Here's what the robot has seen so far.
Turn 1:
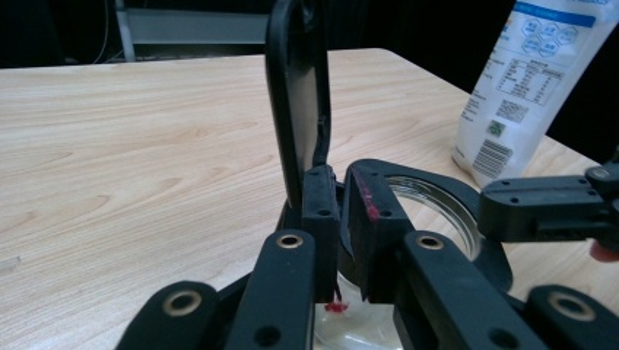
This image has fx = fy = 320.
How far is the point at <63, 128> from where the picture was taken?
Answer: 277 millimetres
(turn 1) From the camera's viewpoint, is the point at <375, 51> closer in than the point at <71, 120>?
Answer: No
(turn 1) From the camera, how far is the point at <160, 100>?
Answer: 339 millimetres
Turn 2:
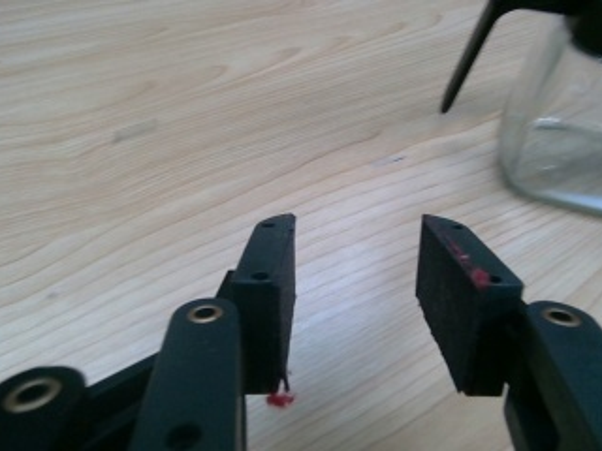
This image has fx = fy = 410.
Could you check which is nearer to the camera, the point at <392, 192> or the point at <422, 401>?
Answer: The point at <422, 401>
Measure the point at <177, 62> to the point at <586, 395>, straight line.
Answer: 256 millimetres
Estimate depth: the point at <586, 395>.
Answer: 49 millimetres
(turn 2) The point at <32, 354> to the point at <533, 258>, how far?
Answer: 184 millimetres
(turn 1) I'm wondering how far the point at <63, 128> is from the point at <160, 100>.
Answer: 94 millimetres
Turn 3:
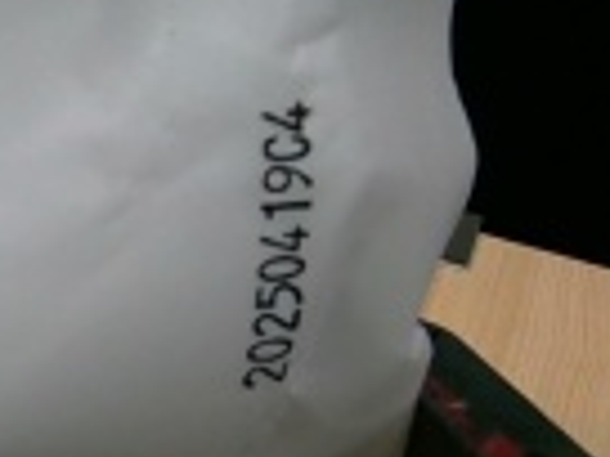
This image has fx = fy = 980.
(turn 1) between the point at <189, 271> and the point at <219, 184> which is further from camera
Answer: The point at <219, 184>
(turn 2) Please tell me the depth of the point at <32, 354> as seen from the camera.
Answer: 135 millimetres
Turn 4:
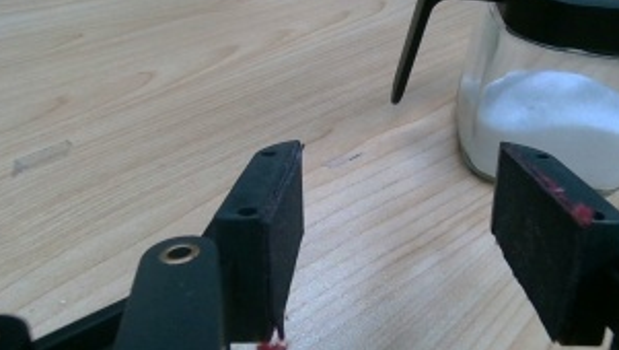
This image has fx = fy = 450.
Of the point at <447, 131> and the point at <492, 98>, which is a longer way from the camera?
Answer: The point at <447, 131>
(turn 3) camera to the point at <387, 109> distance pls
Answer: 66 millimetres
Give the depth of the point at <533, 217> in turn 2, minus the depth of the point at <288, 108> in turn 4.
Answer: -49 millimetres
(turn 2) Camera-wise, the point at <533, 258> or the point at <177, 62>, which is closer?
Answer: The point at <533, 258>
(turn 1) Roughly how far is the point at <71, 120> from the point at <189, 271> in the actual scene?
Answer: 205 millimetres
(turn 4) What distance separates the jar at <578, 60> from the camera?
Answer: 138 millimetres
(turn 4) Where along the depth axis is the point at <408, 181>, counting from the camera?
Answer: 185 millimetres
